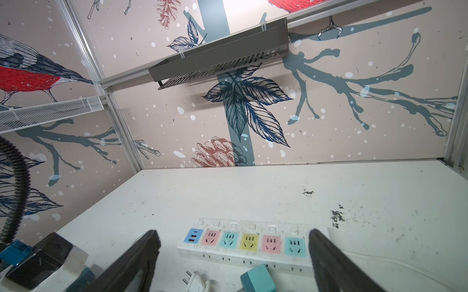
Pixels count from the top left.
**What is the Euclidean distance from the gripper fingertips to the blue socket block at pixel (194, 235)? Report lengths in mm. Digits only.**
315

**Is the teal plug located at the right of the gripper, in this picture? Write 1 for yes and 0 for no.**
1

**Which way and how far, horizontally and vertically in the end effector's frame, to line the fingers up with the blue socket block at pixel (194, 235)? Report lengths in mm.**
left by 84 / down by 246

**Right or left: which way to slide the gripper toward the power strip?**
right

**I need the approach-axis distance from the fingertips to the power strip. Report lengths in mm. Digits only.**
140

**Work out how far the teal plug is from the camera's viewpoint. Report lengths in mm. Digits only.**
261

